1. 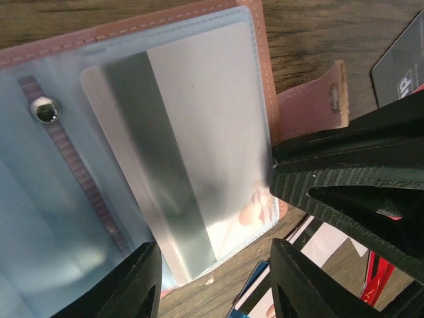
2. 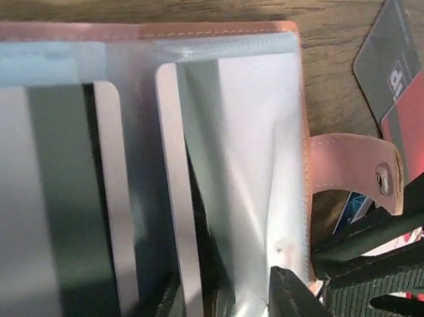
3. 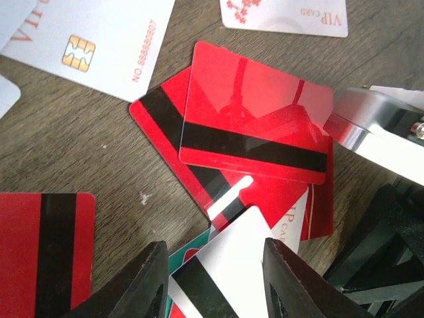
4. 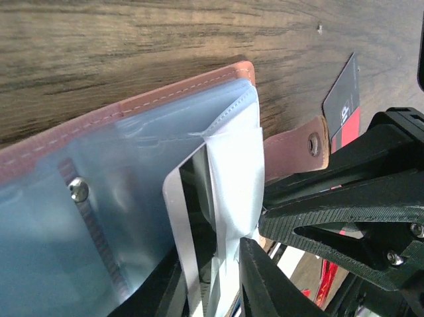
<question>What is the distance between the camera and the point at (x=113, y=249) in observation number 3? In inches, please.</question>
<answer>approximately 3.9 inches</answer>
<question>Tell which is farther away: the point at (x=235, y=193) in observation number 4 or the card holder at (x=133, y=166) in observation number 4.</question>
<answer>the point at (x=235, y=193) in observation number 4</answer>
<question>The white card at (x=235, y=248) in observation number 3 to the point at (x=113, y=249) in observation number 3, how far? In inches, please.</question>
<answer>approximately 2.1 inches</answer>
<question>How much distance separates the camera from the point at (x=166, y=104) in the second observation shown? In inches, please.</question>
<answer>approximately 3.2 inches</answer>
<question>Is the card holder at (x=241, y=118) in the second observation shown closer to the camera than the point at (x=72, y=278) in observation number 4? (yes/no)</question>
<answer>no</answer>
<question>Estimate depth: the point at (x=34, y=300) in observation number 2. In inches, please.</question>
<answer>approximately 2.9 inches</answer>
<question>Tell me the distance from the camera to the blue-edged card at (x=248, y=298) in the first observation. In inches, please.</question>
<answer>approximately 6.0 inches</answer>
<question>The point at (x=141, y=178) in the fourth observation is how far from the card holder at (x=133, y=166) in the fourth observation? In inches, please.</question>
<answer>approximately 0.2 inches</answer>
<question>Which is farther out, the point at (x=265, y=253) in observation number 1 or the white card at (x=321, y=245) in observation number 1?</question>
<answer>the white card at (x=321, y=245) in observation number 1</answer>
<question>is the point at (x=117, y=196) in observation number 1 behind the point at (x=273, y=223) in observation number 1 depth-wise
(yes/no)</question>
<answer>no</answer>
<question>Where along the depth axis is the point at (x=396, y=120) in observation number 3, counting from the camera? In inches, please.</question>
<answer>approximately 3.4 inches</answer>
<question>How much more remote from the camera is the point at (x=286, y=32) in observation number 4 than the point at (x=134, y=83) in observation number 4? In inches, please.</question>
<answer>approximately 1.8 inches</answer>
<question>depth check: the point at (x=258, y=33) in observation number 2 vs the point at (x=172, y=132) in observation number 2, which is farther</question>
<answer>the point at (x=258, y=33) in observation number 2</answer>
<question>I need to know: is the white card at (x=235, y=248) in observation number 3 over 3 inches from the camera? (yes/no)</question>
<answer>yes</answer>
